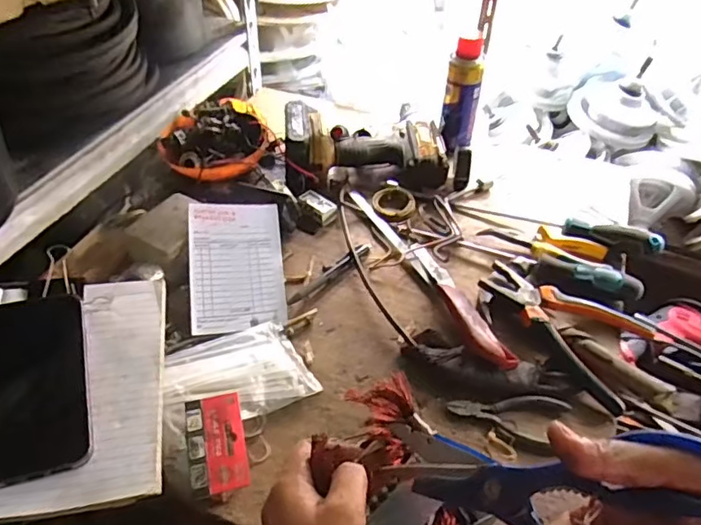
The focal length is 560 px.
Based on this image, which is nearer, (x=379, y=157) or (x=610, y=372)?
(x=610, y=372)

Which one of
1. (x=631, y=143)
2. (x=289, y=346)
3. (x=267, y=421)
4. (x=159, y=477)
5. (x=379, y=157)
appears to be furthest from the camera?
(x=631, y=143)

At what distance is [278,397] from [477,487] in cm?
24.9

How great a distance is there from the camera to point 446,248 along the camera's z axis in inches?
26.99

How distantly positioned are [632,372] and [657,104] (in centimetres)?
58.4

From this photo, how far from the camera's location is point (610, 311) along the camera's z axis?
60.2 cm

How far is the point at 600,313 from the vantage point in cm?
60.1

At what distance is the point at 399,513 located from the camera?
35.5 cm

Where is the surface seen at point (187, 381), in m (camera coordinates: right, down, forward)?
(-0.147, 0.108, 0.509)

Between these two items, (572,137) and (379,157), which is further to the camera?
(572,137)

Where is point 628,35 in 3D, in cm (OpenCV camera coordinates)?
(46.1, -37.7, 93.3)

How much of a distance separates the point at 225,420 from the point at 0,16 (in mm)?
368

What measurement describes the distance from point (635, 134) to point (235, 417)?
831 mm

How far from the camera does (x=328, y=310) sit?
0.613 meters

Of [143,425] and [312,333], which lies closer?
[143,425]

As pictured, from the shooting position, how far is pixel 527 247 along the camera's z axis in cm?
67.7

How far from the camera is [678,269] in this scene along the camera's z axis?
0.882 m

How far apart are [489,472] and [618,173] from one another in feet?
2.234

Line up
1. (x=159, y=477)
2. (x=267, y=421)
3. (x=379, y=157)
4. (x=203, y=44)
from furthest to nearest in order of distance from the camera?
(x=203, y=44)
(x=379, y=157)
(x=267, y=421)
(x=159, y=477)

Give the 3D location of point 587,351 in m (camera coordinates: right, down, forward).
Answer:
(0.239, 0.090, 0.566)

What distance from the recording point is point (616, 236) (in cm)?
66.5

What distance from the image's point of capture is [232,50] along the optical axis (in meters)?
0.877

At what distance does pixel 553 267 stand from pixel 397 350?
8.21 inches
